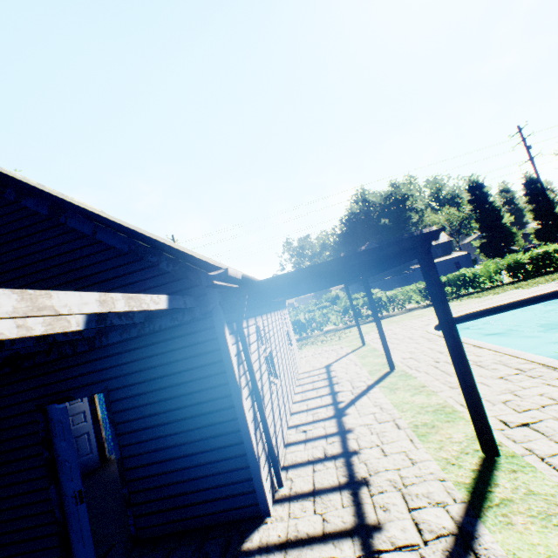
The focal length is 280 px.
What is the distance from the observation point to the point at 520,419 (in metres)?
4.39

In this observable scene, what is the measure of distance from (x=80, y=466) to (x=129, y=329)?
18.3 ft

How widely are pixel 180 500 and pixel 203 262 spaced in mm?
3422

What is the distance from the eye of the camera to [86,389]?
4.28m

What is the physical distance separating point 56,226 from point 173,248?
240 cm

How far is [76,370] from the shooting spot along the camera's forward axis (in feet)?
14.2

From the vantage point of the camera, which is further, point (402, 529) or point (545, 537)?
point (402, 529)

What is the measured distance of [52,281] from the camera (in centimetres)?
449

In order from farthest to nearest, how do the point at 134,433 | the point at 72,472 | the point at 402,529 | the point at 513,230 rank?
the point at 513,230 → the point at 134,433 → the point at 72,472 → the point at 402,529

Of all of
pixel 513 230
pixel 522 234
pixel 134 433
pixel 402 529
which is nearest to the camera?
pixel 402 529

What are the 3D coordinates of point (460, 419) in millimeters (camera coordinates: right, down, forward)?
(3169, 2454, 4863)

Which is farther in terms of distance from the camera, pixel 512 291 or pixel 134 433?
pixel 512 291

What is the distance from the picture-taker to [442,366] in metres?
7.62

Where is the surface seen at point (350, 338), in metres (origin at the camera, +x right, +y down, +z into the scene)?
(4.12, 3.42, 16.00)

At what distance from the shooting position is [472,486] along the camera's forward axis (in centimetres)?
340

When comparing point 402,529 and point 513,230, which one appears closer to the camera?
point 402,529

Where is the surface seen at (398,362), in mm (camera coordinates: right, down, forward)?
(3889, 2721, 9117)

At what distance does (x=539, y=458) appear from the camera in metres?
3.53

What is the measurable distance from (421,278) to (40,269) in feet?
183

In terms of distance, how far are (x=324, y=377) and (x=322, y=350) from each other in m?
5.01

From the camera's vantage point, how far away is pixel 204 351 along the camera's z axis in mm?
4109

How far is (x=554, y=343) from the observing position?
13352 millimetres

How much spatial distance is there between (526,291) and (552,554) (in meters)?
17.3
